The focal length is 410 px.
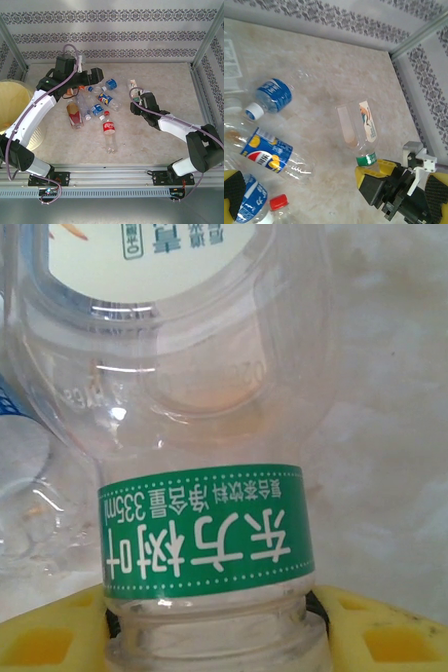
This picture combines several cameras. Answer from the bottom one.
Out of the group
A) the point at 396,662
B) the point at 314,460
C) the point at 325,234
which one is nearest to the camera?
the point at 396,662

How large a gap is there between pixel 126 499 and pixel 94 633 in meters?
0.02

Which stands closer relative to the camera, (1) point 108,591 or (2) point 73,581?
(1) point 108,591

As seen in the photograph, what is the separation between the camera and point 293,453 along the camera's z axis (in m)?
0.20

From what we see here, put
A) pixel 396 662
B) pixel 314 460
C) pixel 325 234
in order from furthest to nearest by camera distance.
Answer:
pixel 325 234 → pixel 314 460 → pixel 396 662

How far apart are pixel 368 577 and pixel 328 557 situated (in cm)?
1.8

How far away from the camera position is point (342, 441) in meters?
0.20

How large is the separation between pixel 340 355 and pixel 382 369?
0.074 ft

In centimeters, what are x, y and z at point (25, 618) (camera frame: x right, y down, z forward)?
(-3.6, 3.1, 7.2)

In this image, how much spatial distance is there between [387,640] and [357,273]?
0.724 ft

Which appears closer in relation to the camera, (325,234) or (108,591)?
(108,591)

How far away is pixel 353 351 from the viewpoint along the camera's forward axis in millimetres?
215

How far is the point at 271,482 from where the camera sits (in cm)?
7.6

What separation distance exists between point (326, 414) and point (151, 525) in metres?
0.15

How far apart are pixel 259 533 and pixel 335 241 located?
0.769ft

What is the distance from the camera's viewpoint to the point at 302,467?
0.641 feet

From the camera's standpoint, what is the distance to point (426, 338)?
0.21 metres

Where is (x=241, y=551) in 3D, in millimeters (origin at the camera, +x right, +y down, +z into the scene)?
(3, 18, 71)

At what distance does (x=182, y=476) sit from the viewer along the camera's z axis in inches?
2.79

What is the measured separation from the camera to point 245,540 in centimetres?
7.2

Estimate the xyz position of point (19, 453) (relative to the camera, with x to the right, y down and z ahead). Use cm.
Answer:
(-8.9, 0.2, 17.4)

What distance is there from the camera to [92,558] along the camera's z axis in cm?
19.9

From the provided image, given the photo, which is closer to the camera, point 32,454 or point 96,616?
point 96,616
